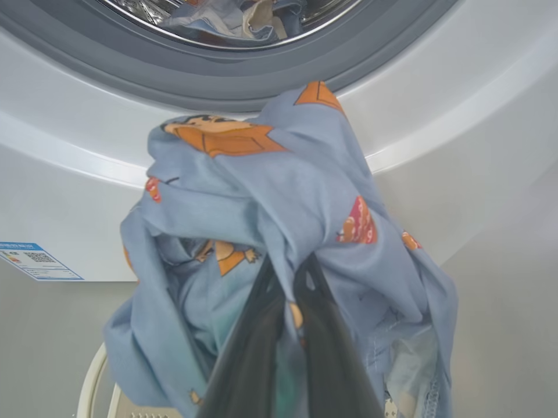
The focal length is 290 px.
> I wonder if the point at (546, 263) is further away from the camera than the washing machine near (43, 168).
yes
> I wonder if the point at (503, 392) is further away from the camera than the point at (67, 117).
yes
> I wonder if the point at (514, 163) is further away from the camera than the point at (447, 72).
yes
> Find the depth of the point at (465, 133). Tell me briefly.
About 193mm.
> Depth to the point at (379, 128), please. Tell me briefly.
Close to 211mm.
